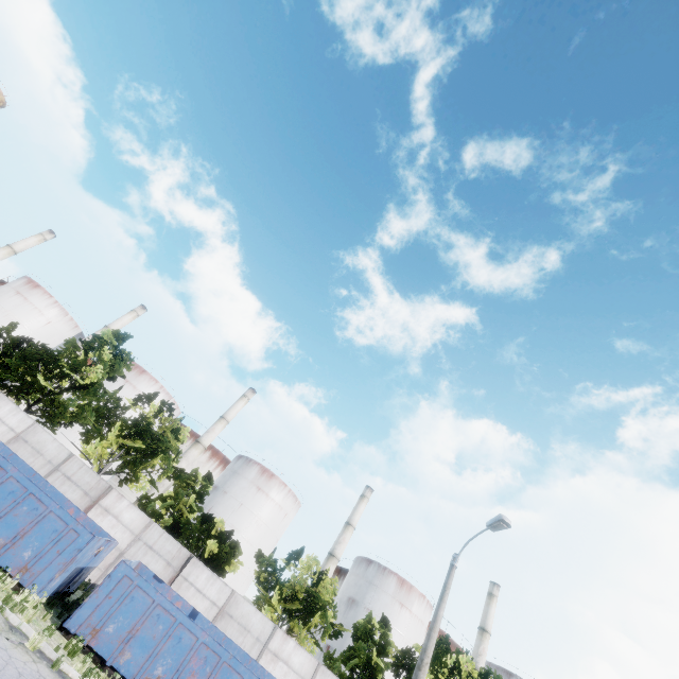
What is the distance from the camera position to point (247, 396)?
2149 inches

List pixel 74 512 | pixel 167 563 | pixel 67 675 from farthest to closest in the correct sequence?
pixel 167 563 > pixel 74 512 > pixel 67 675

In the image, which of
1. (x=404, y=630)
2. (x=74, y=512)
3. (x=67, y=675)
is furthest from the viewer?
(x=404, y=630)

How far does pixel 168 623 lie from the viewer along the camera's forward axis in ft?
38.2

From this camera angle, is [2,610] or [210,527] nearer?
[2,610]

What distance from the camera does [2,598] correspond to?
9430 millimetres

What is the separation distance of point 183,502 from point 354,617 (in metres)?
35.0

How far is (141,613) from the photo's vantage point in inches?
455

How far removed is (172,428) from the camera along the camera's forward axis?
948 inches

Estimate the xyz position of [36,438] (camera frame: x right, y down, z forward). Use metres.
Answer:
(-16.73, 5.48, 18.75)

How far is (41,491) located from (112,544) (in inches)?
174

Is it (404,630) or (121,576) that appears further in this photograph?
(404,630)

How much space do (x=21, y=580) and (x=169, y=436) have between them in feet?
44.5

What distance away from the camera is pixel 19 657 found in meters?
8.30

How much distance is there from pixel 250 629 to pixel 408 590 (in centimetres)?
3883

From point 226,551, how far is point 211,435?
29.4m

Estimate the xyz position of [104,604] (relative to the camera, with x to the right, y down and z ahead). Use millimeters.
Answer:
(-7890, 8887, 11398)

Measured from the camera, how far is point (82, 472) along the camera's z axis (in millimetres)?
18609

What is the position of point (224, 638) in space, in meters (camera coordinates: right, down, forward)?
(-5.10, 13.24, 15.05)

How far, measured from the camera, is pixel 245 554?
4438 cm

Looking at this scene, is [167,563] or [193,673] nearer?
[193,673]

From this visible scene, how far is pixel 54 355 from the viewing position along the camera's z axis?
2258 centimetres

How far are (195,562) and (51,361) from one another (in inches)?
622
